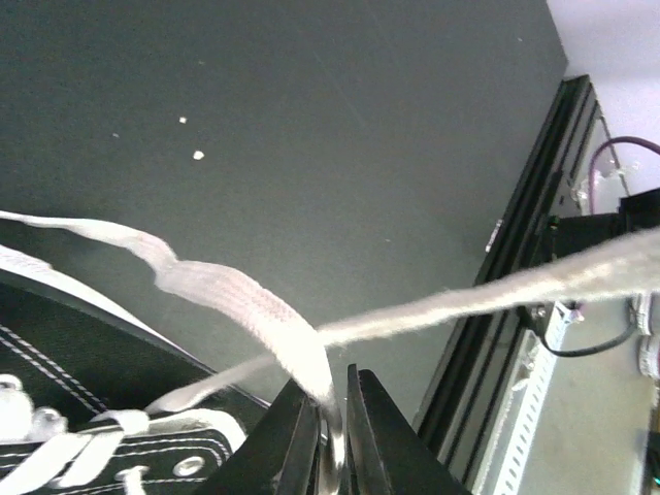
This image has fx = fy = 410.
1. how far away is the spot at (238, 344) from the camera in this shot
201 mm
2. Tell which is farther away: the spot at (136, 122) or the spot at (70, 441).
The spot at (136, 122)
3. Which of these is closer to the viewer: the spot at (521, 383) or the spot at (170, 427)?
The spot at (170, 427)
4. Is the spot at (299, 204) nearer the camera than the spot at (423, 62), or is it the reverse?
The spot at (299, 204)
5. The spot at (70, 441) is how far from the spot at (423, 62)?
323 mm
